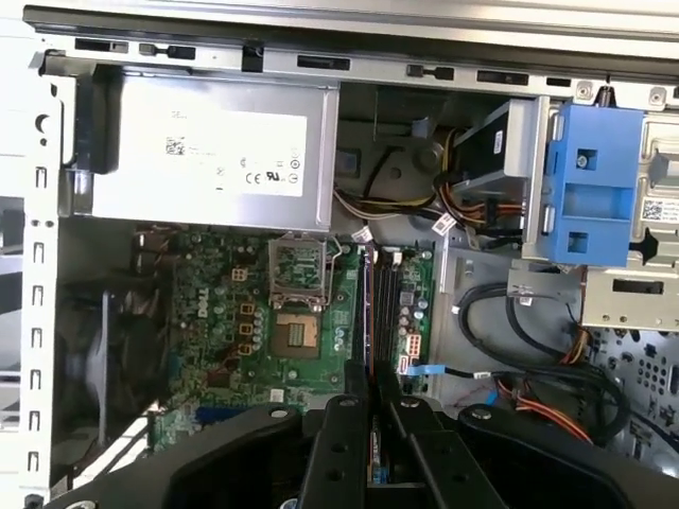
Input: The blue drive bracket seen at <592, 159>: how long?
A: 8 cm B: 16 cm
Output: A
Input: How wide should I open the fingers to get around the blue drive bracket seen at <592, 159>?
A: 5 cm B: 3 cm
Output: A
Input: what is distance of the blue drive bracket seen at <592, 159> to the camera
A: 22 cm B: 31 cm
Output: A
